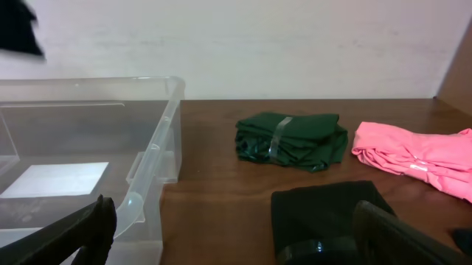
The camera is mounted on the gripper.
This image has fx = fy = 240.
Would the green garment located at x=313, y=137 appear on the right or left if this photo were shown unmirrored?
right
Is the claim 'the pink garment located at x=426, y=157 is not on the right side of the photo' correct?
no
